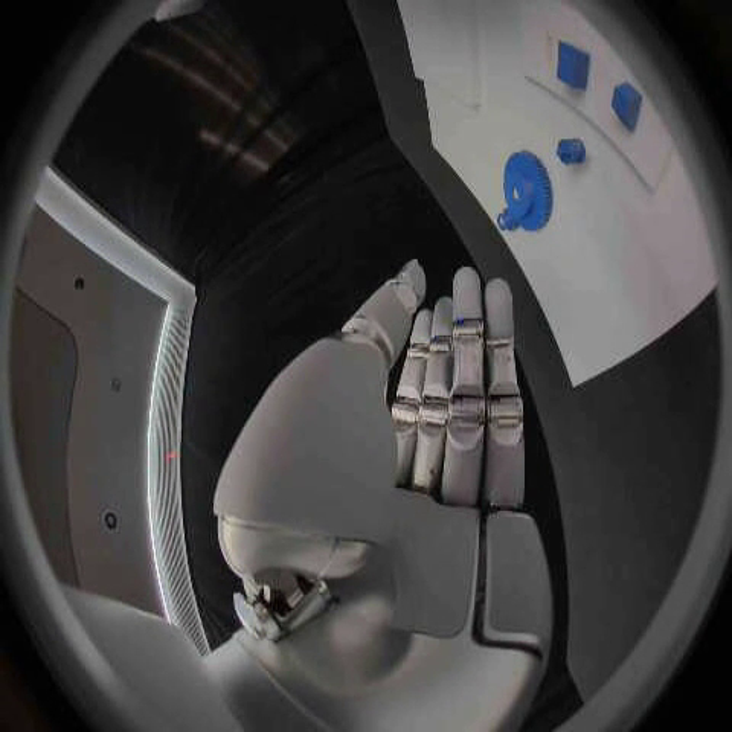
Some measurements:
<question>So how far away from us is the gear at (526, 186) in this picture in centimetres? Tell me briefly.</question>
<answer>It's about 12.4 centimeters away.</answer>
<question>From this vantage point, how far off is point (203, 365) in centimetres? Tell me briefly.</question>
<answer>Its depth is about 110.8 centimeters.</answer>
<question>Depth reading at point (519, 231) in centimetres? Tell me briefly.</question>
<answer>18.3 centimeters.</answer>
